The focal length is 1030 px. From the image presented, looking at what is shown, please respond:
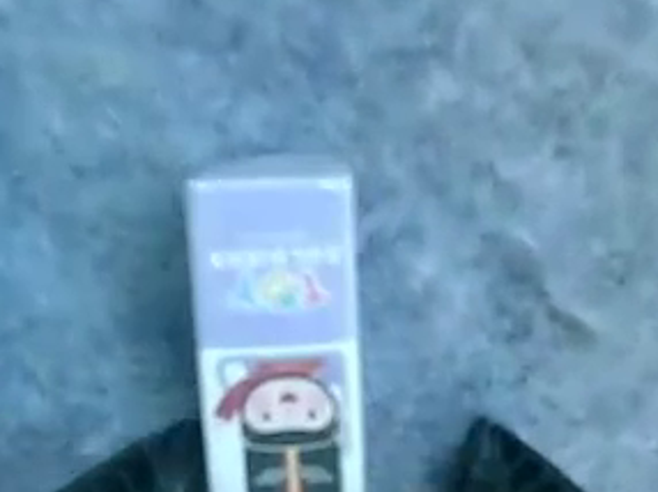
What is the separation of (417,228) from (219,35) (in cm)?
3.4

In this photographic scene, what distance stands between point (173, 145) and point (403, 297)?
35 mm

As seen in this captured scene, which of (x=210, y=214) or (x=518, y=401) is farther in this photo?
(x=518, y=401)

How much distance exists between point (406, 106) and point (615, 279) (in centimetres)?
3.4

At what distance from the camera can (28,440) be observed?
0.448 ft

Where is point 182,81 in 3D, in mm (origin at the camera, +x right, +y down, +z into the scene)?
(-18, -20, 126)

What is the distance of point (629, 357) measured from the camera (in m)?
0.134

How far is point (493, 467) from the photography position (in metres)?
0.114

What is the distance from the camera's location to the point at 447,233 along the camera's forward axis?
0.428 ft

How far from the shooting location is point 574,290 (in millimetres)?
132

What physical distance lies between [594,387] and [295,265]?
0.045m

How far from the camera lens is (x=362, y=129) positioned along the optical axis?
5.02 inches

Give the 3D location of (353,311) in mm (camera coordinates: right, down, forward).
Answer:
(3, 7, 118)

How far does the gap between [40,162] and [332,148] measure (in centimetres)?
3.7

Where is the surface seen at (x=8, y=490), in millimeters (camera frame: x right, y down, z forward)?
(-43, 33, 138)

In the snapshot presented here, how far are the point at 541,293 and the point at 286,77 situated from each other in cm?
4.2

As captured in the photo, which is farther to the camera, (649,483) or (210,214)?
(649,483)

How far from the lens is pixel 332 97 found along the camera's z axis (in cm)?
12.7

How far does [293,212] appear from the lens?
0.377 ft

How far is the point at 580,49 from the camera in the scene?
0.125m
